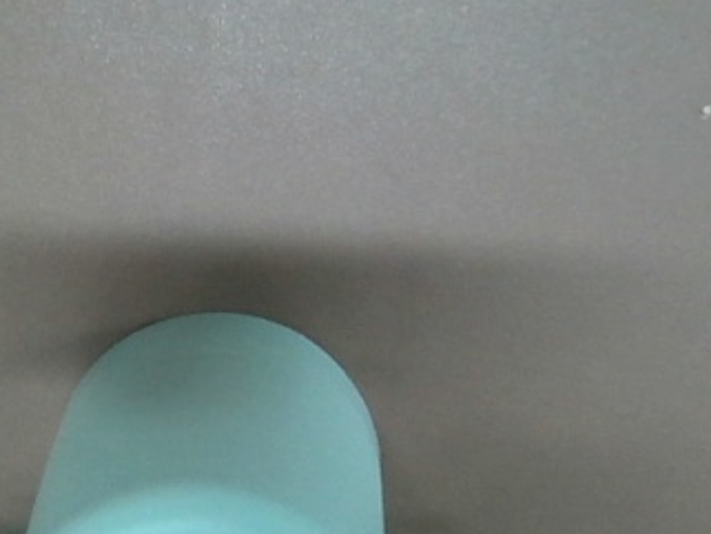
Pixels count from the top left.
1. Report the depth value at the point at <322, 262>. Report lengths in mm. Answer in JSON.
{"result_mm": 193}
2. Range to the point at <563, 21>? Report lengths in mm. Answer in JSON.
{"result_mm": 190}
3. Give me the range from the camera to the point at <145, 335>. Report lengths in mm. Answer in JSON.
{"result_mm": 188}
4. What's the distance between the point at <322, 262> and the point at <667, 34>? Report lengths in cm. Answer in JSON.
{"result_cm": 8.9}
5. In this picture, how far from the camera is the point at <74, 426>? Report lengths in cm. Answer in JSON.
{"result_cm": 16.1}
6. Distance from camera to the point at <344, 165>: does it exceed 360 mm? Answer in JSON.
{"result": false}
